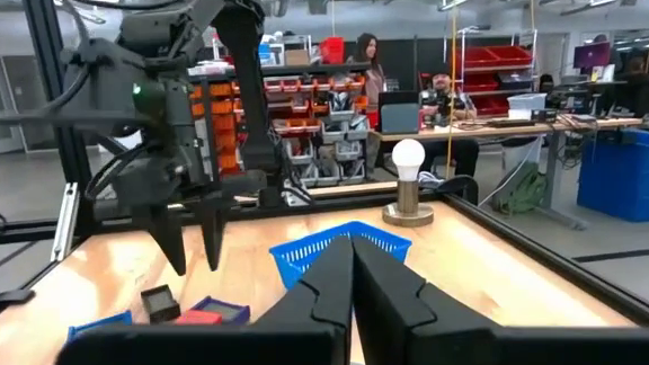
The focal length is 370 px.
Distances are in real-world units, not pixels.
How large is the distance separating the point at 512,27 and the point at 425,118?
9.281 feet

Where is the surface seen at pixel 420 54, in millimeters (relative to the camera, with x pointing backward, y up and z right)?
(-3982, 1378, 1036)

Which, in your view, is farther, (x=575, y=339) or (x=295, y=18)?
(x=295, y=18)

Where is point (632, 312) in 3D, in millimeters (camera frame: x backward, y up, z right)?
(-390, -137, 325)

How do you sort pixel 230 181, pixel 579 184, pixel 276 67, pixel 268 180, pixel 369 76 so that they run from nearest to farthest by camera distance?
pixel 230 181
pixel 268 180
pixel 276 67
pixel 369 76
pixel 579 184

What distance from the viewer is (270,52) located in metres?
2.185

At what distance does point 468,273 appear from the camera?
0.492 m

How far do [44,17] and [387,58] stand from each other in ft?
12.123

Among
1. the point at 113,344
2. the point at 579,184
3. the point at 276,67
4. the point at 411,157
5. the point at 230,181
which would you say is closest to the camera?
the point at 113,344

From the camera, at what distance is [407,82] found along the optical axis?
3991mm

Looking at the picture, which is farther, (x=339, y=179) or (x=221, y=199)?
(x=339, y=179)

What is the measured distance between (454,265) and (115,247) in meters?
0.563

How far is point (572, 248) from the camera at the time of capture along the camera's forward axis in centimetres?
215.1

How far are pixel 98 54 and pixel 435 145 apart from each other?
2.284 m

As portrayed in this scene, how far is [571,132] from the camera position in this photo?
2523 millimetres

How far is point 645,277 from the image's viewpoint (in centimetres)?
182.2

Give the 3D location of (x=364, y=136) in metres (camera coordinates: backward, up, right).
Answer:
(-2.197, 0.272, 0.237)

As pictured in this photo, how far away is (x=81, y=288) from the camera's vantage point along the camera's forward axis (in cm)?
49.6

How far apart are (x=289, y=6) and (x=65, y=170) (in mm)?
4078

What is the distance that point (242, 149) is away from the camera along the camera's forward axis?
69.3cm

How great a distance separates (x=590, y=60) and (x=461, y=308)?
469.9cm

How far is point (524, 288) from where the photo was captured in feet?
1.468

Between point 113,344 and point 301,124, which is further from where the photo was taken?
point 301,124
